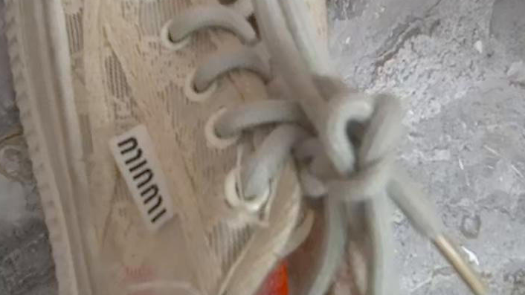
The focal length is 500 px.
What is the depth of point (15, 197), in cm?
15.8
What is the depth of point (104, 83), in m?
0.14
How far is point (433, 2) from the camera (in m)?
0.24
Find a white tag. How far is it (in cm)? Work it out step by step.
Position in the image: (133, 150)
Edge pixels: (126, 132), (163, 224)
Apparent size = √((163 − 126)² + (224 − 132)²) = 99 px
Actual size ≈ 2.5 cm
Depth = focal length × actual size / apparent size = 500 × 2.5 / 99 = 12.6 cm
